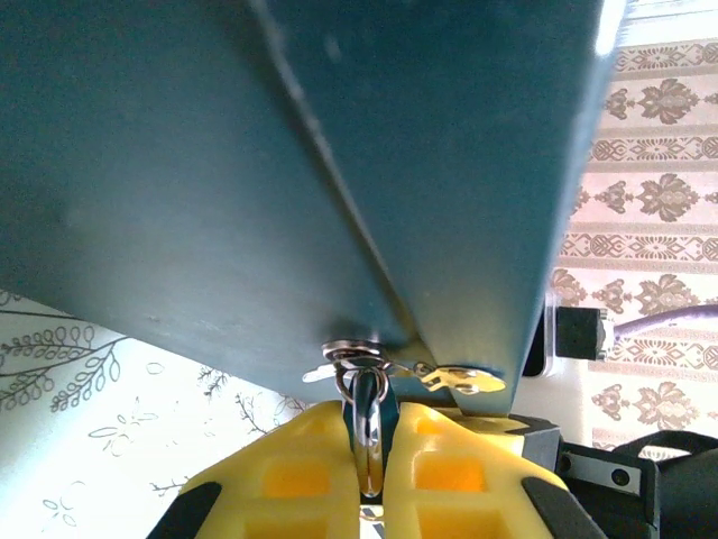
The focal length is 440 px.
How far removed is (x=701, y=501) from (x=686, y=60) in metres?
0.660

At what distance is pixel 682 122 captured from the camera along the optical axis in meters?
0.602

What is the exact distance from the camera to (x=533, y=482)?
0.062 meters

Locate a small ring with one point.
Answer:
(357,357)

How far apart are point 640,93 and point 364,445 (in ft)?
2.424

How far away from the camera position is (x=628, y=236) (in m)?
0.601

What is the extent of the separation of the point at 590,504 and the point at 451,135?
0.180 meters

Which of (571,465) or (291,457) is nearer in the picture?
(291,457)

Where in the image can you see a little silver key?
[461,378]

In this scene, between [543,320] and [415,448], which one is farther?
[543,320]

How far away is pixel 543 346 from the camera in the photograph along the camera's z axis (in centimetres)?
18.8

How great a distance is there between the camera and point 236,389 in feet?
0.475

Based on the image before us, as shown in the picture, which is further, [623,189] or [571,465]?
[623,189]

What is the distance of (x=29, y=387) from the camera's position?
0.081m

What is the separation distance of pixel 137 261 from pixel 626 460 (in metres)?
0.183

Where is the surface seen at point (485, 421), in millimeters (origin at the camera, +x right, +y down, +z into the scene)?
(41, 51, 146)

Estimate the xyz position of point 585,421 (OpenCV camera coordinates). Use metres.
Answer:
(0.099, 0.067, 0.193)

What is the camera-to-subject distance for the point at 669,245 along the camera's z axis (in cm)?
58.4

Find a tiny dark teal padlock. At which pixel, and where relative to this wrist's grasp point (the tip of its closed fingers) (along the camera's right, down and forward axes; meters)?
(368, 432), offset (-0.001, -0.007, -0.020)

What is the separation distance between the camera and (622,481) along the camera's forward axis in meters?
0.163

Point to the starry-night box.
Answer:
(281, 168)
